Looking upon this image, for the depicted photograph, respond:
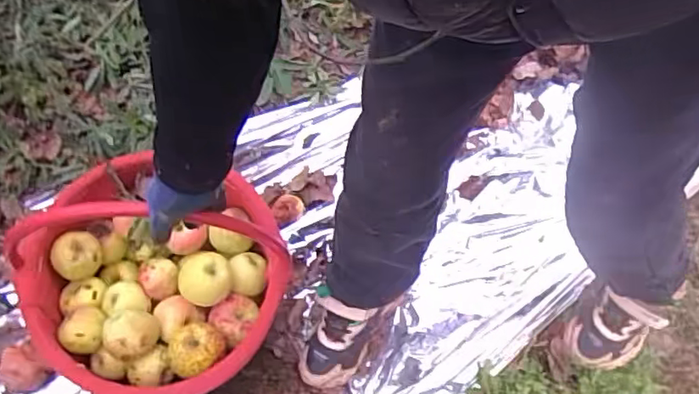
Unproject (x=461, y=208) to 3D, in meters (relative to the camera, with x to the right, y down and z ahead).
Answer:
(0.218, 0.022, 1.123)

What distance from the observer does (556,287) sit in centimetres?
102.8

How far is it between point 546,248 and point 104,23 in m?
1.023

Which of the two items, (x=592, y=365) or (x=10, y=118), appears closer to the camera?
(x=592, y=365)

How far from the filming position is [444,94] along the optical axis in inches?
24.30

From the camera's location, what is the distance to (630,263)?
0.735 metres

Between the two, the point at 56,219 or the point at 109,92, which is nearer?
the point at 56,219

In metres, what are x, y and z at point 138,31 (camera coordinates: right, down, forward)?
(-0.462, -0.362, 1.272)

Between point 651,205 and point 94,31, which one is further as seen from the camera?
point 94,31

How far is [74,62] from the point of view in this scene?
3.932 feet

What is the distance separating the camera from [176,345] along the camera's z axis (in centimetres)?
83.5

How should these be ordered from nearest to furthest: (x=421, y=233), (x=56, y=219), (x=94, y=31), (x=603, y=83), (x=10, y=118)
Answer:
1. (x=603, y=83)
2. (x=421, y=233)
3. (x=56, y=219)
4. (x=10, y=118)
5. (x=94, y=31)

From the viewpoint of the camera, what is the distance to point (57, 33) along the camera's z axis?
122.5 centimetres

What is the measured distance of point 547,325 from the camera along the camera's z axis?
0.987 metres

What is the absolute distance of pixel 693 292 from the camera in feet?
3.300

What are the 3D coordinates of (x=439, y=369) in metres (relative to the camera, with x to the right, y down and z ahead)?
(0.147, 0.281, 0.944)

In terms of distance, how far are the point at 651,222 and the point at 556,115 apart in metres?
0.653

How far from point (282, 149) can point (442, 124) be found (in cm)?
59.7

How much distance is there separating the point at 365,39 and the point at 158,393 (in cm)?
86.6

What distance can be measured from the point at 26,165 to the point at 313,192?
1.728 ft

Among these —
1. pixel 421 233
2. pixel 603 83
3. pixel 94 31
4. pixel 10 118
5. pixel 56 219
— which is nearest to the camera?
pixel 603 83

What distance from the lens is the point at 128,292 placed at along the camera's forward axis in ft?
2.979

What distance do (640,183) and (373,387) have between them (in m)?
0.531
